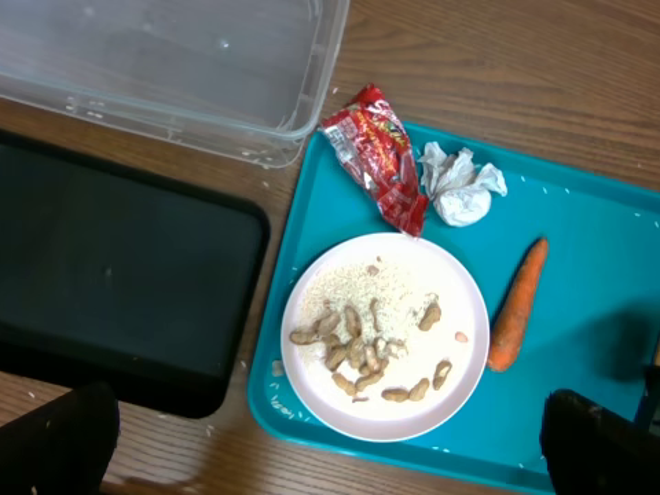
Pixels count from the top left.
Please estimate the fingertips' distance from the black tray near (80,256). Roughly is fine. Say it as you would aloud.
Thirty-seven centimetres
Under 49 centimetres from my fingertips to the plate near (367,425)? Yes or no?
Yes
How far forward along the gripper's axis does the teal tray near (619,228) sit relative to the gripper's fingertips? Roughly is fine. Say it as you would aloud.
Thirty-three centimetres
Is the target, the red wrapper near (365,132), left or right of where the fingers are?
Right
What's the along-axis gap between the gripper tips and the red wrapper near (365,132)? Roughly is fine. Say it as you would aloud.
Thirty-two centimetres
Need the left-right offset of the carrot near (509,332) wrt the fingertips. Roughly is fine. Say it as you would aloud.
Right: sixteen centimetres
